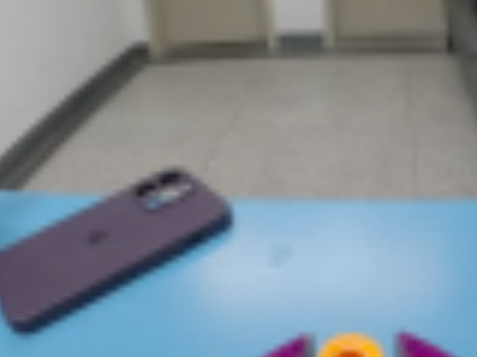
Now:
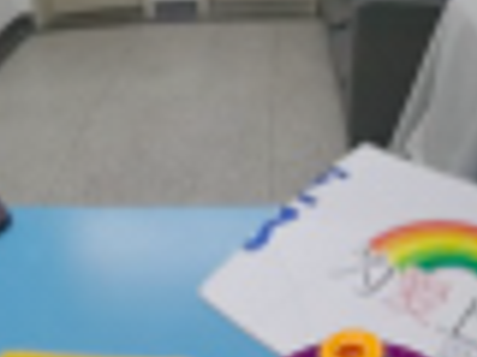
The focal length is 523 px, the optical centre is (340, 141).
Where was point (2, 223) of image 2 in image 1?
[221, 220]
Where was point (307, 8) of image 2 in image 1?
[437, 44]
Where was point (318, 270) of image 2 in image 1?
out of view
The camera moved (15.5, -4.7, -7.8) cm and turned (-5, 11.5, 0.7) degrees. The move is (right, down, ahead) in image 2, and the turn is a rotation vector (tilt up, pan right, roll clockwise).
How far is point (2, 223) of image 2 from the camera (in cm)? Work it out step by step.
Same point in image 1: (221, 220)
Lens distortion: too large to triangulate
Depth ≈ 38.2 cm
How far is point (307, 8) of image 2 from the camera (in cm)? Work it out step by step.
Same point in image 1: (437, 44)
Lens distortion: small
With the camera's turn undone = (437, 44) rotated by (5, -11.5, -0.7) degrees = (330, -3)
Shift in x = 330 - 307 = 23 px
Pixels from centre = 330 - 340 = -10 px
Depth = (focal length · move right - pixels from centre · move ahead) / shift = (523 · 15.5 - (-10) · (-7.8)) / 23 = (8106.5 - 78) / 23 = 8028.5 / 23 = 349.1 cm
